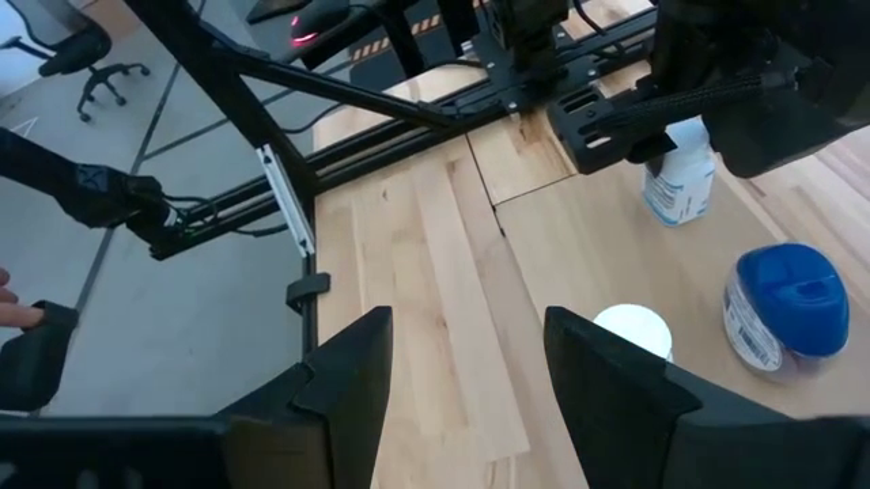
What is the length of the blue cap at pixel column 787, row 292 at its widest or tallest, whichever is longer? 6.4 cm
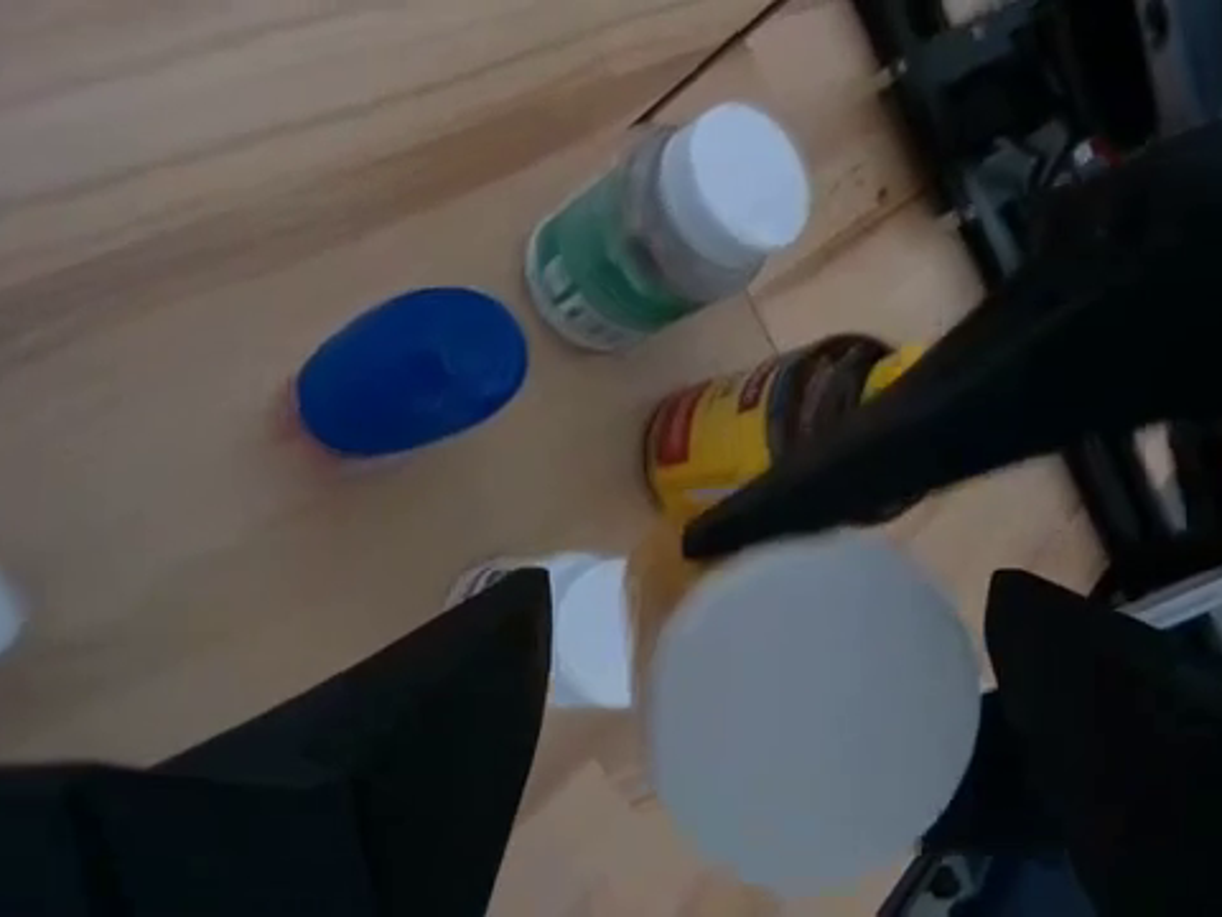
What is the length of the blue-capped bottle at pixel column 411, row 370 at its widest or tallest, whichever is longer? 6.4 cm
